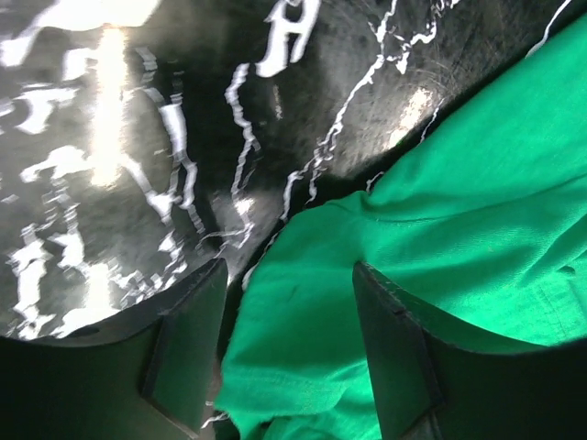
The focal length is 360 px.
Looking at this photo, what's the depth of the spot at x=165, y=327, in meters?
0.079
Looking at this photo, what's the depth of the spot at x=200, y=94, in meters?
0.118
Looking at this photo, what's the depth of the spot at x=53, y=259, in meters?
0.142
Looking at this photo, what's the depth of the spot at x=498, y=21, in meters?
0.123
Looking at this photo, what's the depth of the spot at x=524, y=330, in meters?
0.220
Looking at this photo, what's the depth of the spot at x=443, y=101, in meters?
0.136
